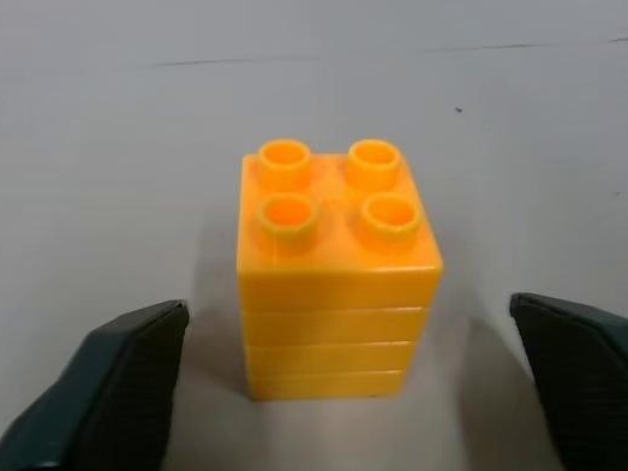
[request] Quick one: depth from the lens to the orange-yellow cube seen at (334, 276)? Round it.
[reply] Approx. 7 cm
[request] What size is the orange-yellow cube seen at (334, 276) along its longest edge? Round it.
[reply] Approx. 5 cm
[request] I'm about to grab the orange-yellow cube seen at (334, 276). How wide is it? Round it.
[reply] Approx. 3 cm
